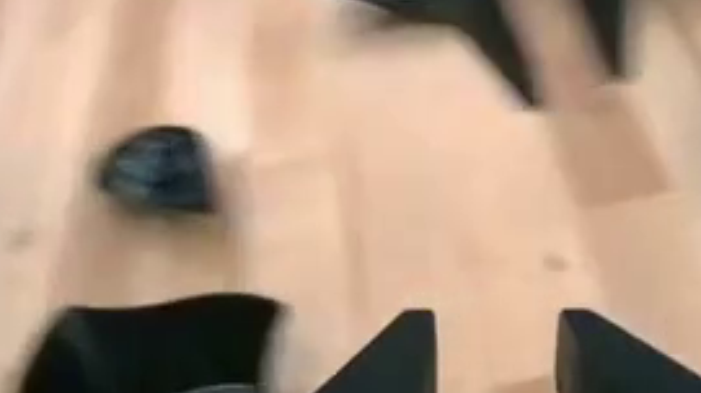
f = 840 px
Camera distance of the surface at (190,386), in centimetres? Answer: 30.2cm
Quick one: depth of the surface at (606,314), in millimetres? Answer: 295mm
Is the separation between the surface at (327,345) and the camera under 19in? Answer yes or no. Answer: yes
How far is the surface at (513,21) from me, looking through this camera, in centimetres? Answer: 22.8cm
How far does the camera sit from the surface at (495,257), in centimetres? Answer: 32.4cm
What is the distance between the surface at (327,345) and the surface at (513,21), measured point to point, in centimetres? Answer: 14.2cm
